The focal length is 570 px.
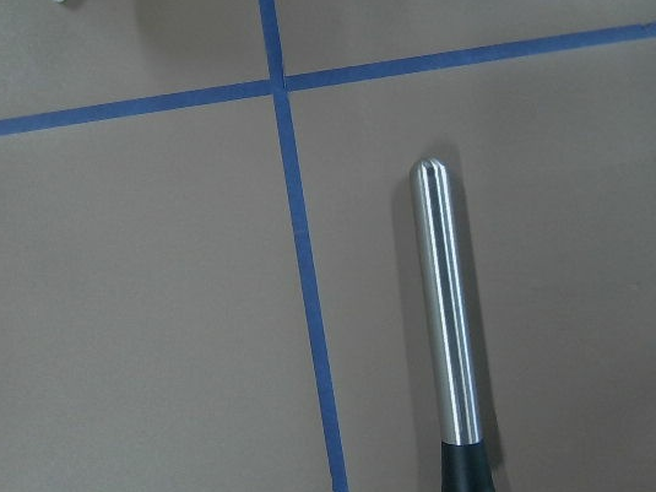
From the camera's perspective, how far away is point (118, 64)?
359 millimetres

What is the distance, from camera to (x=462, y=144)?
1.190 feet

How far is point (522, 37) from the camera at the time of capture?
363 mm

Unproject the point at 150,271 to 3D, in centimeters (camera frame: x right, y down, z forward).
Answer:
(-11.3, 1.6, 36.1)

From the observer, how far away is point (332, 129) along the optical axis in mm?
361

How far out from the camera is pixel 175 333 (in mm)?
361

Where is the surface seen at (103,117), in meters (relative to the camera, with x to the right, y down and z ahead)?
(-0.141, -0.081, 0.359)

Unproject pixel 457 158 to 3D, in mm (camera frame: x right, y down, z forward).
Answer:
(82, -55, 363)

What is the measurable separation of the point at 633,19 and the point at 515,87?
0.087 metres

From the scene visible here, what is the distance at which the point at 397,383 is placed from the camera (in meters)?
0.363

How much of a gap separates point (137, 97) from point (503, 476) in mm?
335

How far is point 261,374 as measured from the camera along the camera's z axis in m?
0.362

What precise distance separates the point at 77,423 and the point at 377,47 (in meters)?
0.305

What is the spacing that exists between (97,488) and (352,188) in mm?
252

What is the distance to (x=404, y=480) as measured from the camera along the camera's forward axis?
0.364 metres

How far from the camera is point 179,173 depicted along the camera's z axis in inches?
14.19

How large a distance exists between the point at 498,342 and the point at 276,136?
0.631 feet

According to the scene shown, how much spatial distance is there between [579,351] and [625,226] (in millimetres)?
85
